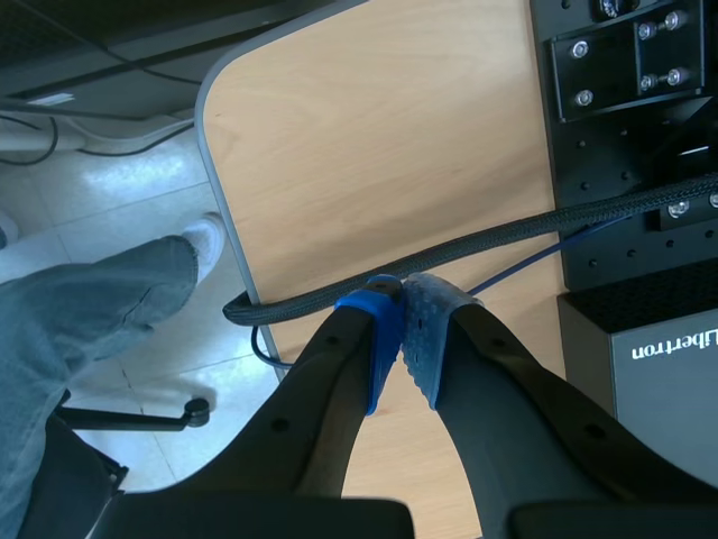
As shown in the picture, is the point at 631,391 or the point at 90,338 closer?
the point at 631,391

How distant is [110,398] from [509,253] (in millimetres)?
1244

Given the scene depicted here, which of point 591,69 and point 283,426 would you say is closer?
point 283,426

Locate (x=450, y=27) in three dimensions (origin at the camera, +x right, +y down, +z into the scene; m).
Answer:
(0.059, -0.170, 0.296)

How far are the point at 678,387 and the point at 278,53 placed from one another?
1.153 feet

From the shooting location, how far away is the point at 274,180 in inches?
12.67

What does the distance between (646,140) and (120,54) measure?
51.7 centimetres

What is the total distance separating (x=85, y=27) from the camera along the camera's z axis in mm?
430

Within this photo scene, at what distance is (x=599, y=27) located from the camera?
0.282 m

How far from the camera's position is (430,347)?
0.376ft

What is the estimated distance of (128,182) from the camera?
103.9 cm

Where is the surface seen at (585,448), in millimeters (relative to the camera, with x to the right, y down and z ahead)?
(32, 25, 64)

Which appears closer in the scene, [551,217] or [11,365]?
[551,217]

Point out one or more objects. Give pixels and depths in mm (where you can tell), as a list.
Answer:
- wooden desk (370, 146): 317 mm
- black cable (504, 239)

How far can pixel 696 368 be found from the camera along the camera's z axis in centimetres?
28.9

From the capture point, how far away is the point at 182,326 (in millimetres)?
1152

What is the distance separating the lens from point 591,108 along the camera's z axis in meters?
0.295

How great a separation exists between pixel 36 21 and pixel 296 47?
0.311 metres
